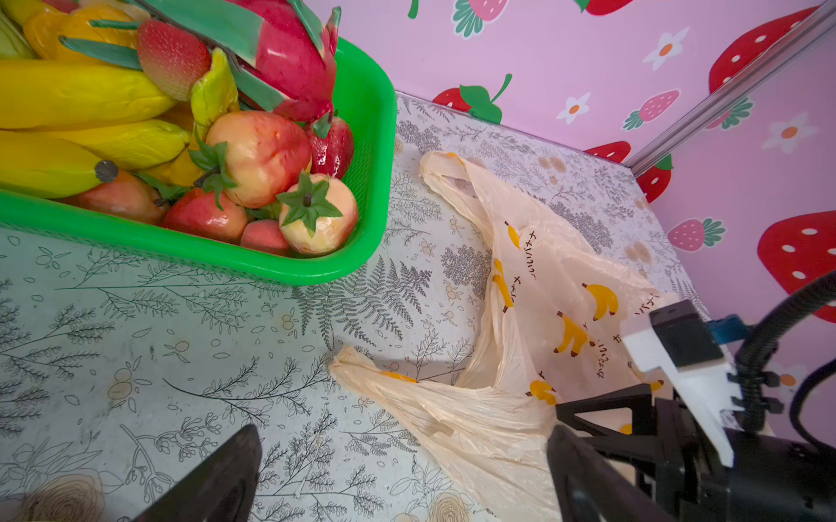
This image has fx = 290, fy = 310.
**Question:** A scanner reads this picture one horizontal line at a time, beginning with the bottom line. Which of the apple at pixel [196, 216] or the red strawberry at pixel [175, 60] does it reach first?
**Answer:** the apple

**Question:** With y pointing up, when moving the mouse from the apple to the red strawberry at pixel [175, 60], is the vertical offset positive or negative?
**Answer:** positive

